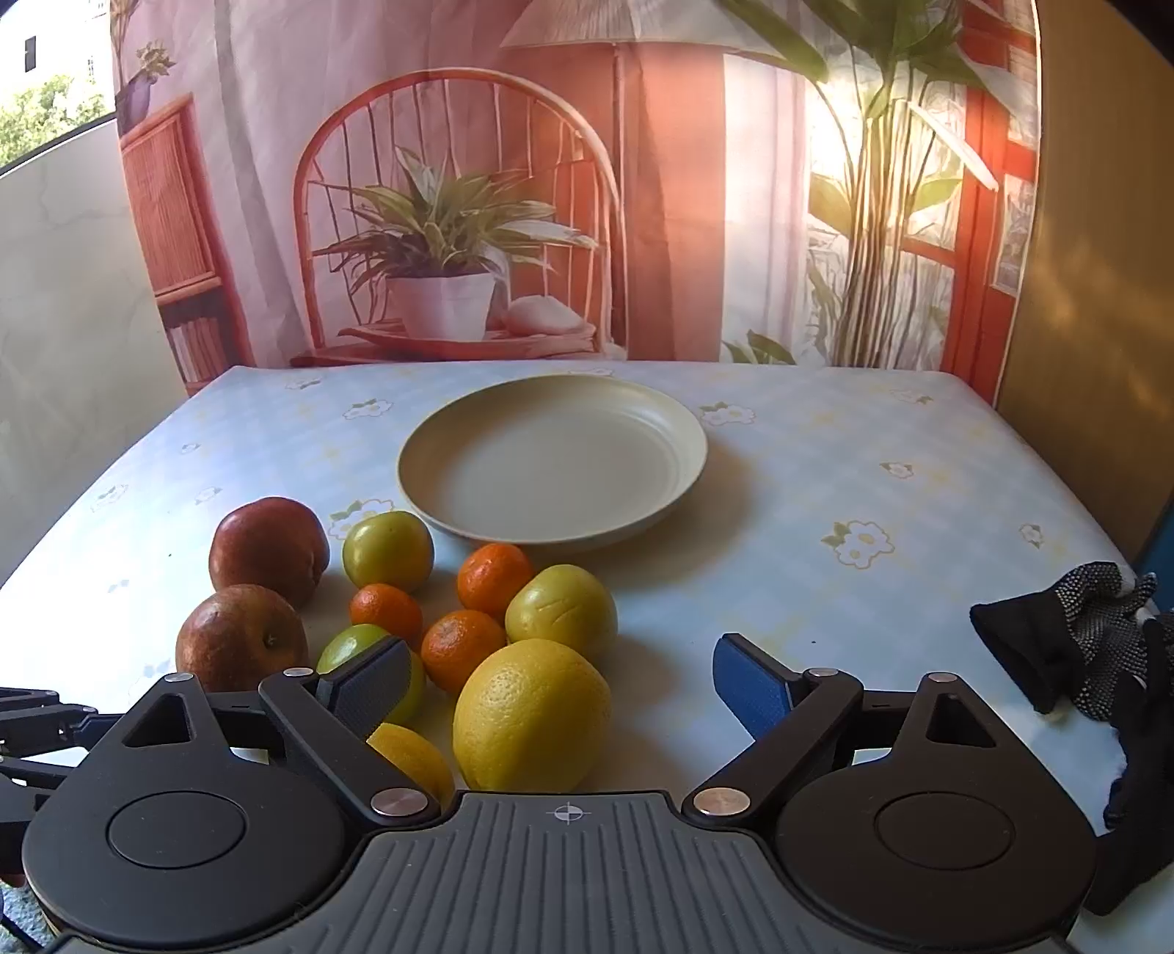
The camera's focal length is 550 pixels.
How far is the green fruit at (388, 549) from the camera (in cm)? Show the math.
Physical span ≈ 4.7 cm
Edge pixels: (342, 546), (433, 553)
Span in pixels = sqrt((433 - 342)^2 + (553 - 546)^2) = 91 px
Depth = focal length * physical span / span in pixels = 550 * 4.7 / 91 = 28.4 cm
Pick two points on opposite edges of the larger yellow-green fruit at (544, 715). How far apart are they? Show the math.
Physical span ≈ 5.3 cm
Edge pixels: (454, 713), (609, 717)
Span in pixels = sqrt((609 - 454)^2 + (717 - 713)^2) = 155 px
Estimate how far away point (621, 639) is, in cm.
25.2
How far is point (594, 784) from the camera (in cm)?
19.5
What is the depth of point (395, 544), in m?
0.261
